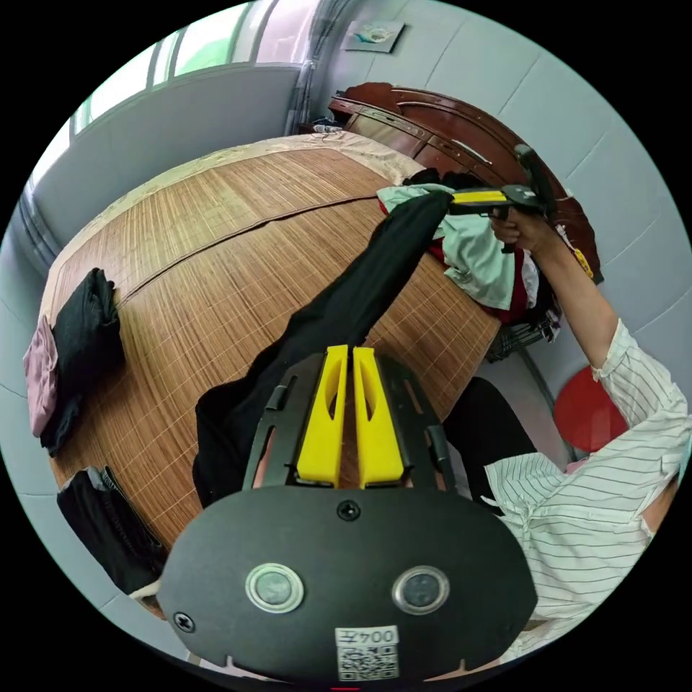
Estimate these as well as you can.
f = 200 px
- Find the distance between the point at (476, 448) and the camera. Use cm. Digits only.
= 51.2
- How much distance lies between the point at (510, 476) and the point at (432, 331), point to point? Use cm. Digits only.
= 50.9
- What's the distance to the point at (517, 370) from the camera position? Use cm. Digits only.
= 132.0
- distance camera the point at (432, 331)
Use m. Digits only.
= 0.598
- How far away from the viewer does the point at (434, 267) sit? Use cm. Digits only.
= 72.0
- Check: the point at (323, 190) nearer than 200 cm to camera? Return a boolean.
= True
